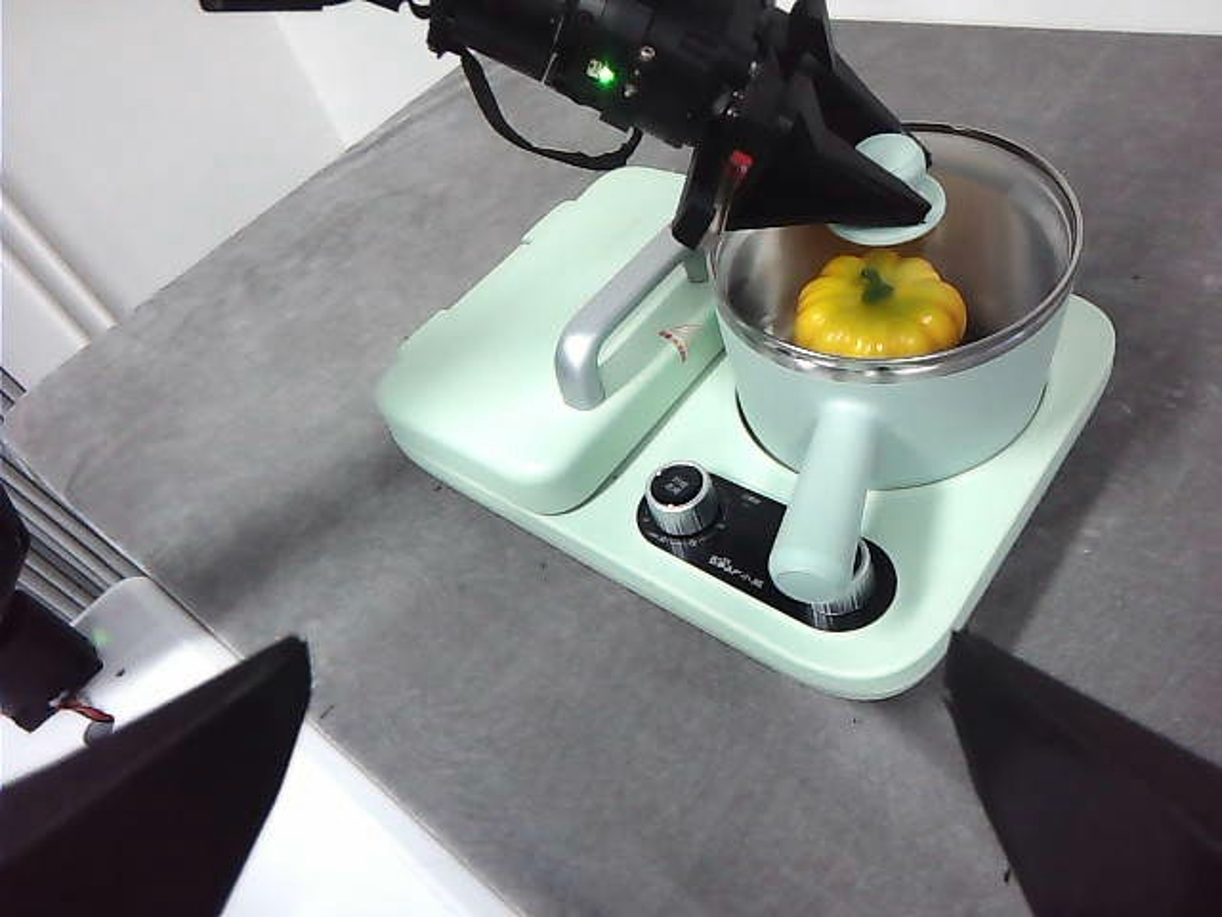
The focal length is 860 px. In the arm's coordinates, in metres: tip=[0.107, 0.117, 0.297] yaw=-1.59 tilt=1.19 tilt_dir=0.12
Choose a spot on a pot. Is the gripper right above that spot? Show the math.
Pot: at (854, 425)
Going straight down, the gripper lands: below the picture
Offset right in the picture ≈ 0.046 m
Offset up in the picture ≈ 0.204 m
Picture right, in the arm's axes = (cos(yaw), sin(yaw)) = (cos(-1.59), sin(-1.59)) = (-0.019, -1.000)
Picture up, in the arm's axes = (-sin(yaw), cos(yaw)) = (1.000, -0.019)
Move = offset right × picture right + offset up × picture up = 0.046 × (-0.019, -1.000) + 0.204 × (1.000, -0.019) = (0.203, -0.050) m
Target = tip + move = (0.107, 0.117) + (0.203, -0.050) = (0.310, 0.067) m
Length of the move = √(0.203² + (-0.050)²) = 0.209 m
Lined up (within 0.02 m)? 0.209 ≥ 0.02, so no
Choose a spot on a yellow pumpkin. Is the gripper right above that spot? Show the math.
Yellow pumpkin: at (875, 306)
Going straight down, the gripper lands: below the picture
Offset right in the picture ≈ 0.070 m
Offset up in the picture ≈ 0.277 m
Picture right, in the arm's axes = (cos(yaw), sin(yaw)) = (cos(-1.59), sin(-1.59)) = (-0.019, -1.000)
Picture up, in the arm's axes = (-sin(yaw), cos(yaw)) = (1.000, -0.019)
Move = offset right × picture right + offset up × picture up = 0.070 × (-0.019, -1.000) + 0.277 × (1.000, -0.019) = (0.276, -0.075) m
Target = tip + move = (0.107, 0.117) + (0.276, -0.075) = (0.383, 0.042) m
Length of the move = √(0.276² + (-0.075)²) = 0.286 m
Lined up (within 0.02 m)? 0.286 ≥ 0.02, so no
